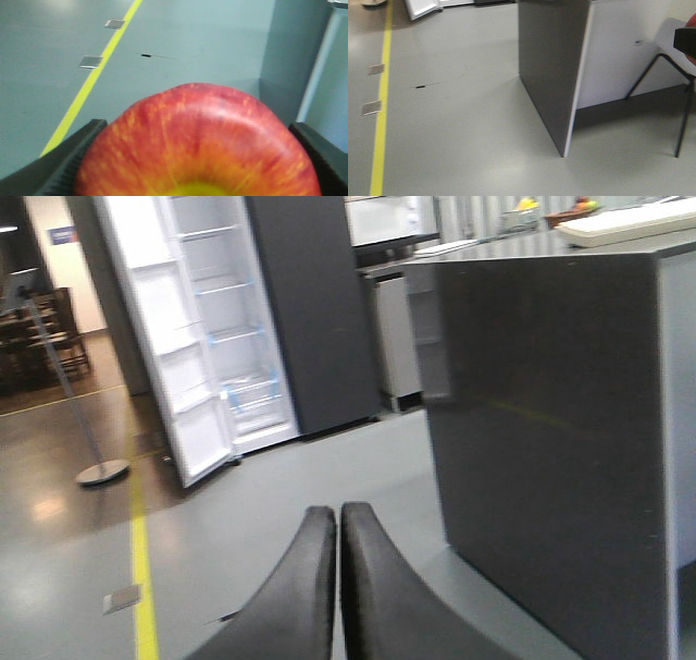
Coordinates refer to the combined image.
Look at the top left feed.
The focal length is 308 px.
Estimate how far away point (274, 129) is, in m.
0.09
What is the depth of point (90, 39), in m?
2.14
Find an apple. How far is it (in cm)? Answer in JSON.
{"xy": [196, 157], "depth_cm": 8.1}
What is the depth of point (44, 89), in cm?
175.6
